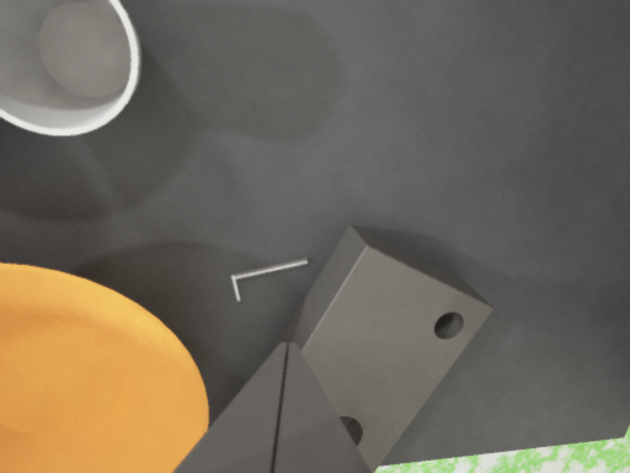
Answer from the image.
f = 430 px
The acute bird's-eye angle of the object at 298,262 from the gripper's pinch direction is 8 degrees.
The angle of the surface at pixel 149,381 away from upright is 49 degrees.
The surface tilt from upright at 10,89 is 7 degrees.
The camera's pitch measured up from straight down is 25 degrees.
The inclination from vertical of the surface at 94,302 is 49 degrees.
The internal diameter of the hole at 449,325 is 1.6 cm.
